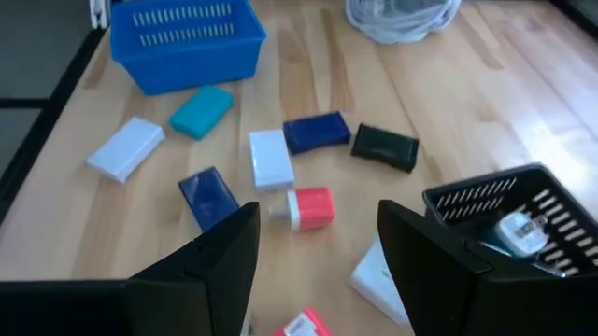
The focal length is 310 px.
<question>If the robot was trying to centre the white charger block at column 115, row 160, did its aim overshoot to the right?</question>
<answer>Yes.</answer>
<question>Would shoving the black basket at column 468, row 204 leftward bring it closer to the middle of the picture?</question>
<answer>Yes.</answer>
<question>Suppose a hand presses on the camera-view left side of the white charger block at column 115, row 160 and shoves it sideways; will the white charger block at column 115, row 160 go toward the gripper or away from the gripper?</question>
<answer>Toward the gripper.</answer>
